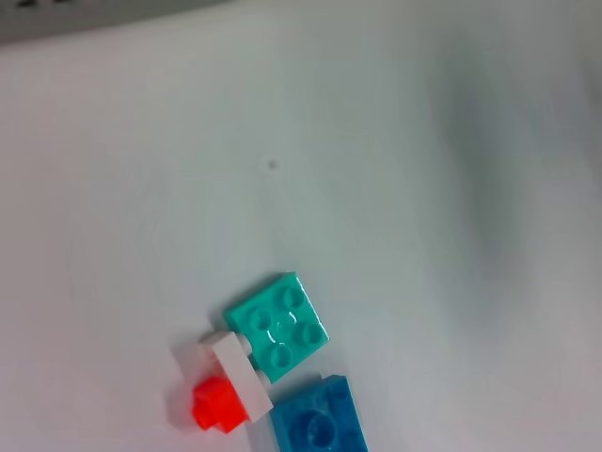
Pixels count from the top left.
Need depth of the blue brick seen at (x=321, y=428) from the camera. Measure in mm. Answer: 217 millimetres
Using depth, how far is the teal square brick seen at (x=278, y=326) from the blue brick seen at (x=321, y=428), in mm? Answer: 43 millimetres
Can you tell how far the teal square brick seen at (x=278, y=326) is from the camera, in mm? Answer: 212 millimetres
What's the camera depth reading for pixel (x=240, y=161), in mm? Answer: 224 millimetres
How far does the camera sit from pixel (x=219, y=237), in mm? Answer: 215 millimetres
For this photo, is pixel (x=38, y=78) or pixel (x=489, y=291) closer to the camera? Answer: Pixel (x=38, y=78)
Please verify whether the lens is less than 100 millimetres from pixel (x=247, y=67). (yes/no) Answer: No
